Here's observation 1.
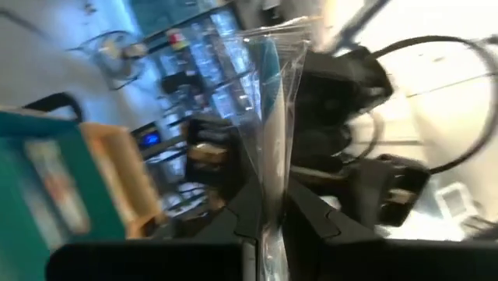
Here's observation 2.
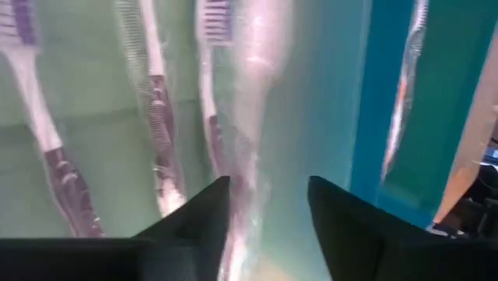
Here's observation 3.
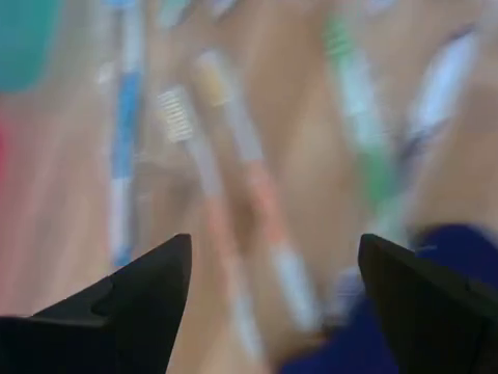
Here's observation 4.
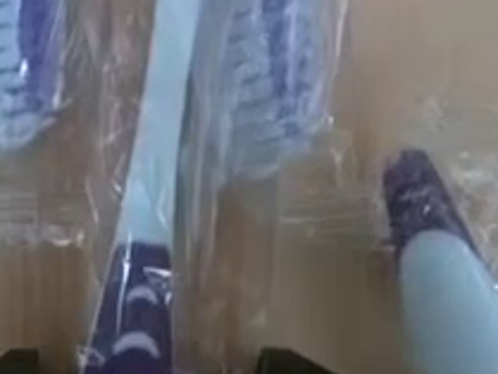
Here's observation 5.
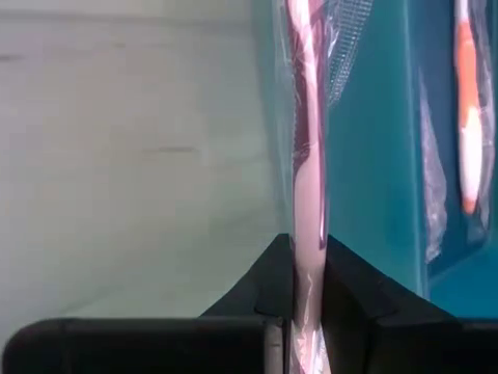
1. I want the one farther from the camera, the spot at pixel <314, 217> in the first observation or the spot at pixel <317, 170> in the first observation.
The spot at pixel <317, 170> in the first observation
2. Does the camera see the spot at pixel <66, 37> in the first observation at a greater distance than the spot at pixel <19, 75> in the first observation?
Yes
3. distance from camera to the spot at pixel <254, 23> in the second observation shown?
14 centimeters
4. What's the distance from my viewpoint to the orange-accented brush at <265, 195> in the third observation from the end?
20 centimeters
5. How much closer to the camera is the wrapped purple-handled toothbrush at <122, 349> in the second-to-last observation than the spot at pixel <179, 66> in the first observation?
412 centimeters
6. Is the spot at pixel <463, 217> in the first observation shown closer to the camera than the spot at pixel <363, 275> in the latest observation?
No
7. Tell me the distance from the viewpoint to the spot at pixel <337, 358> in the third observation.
20 centimeters
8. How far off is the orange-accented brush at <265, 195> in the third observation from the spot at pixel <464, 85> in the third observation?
14 centimeters
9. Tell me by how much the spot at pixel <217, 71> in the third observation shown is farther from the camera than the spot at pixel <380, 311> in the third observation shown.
10 centimeters
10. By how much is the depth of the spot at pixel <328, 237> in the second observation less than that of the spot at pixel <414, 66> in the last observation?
8 centimeters
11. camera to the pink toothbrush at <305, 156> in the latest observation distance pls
8 centimeters
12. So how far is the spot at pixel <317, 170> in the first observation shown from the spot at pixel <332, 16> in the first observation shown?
393 centimeters
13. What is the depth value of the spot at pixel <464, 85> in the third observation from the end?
20 centimeters
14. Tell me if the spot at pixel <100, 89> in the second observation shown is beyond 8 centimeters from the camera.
Yes
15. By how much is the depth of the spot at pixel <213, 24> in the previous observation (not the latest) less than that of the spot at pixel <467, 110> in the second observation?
15 centimeters
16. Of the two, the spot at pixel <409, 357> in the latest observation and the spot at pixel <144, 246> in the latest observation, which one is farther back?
The spot at pixel <144, 246> in the latest observation
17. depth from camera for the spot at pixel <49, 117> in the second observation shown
9 centimeters
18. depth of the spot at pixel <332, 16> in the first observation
352 centimeters
